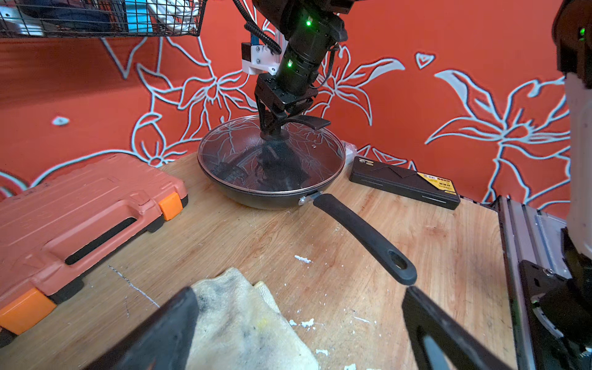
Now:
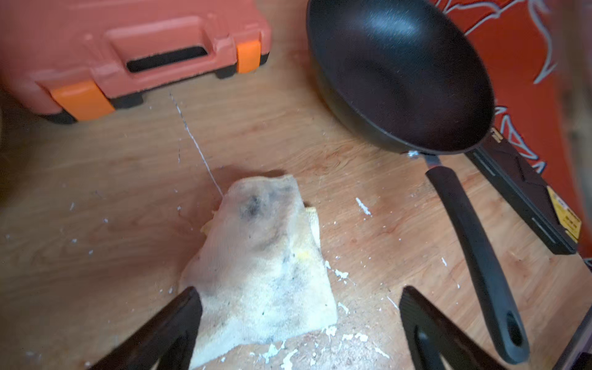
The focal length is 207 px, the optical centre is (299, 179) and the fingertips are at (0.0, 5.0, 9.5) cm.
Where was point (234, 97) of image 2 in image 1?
[168, 239]
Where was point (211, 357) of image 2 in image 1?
out of view
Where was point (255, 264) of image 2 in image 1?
[217, 352]
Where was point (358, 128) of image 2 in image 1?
[268, 204]
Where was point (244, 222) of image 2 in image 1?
[197, 321]
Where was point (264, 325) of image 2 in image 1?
out of view
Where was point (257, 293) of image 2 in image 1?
out of view
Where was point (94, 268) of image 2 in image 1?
out of view
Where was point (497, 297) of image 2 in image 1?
[379, 247]
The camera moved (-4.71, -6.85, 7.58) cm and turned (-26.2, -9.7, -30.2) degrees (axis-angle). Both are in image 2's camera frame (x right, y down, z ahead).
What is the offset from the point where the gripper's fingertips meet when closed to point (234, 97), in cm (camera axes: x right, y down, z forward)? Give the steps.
Same point in image 1: (168, 239)
Lens distortion: small, but non-square pixels can throw off triangulation
Estimated depth ≈ 29.2 cm
Right of the camera ≈ -9.2 cm
Down from the camera ≈ -10.8 cm
Offset = (right, down, depth) − fingertips = (-9.2, -10.8, 29.2) − (0.0, 5.0, 9.5) = (-9.2, -15.8, 19.7) cm
Between the fingers? no
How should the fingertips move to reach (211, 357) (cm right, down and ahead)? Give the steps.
Same point in image 1: out of view, so can't triangulate
Estimated depth ≈ 17.8 cm
Right of the camera ≈ -7.6 cm
Down from the camera ≈ 14.4 cm
Offset = (right, down, depth) − fingertips = (-7.6, 14.4, 17.8) − (0.0, 5.0, 9.5) = (-7.6, 9.4, 8.3) cm
Between the fingers? no
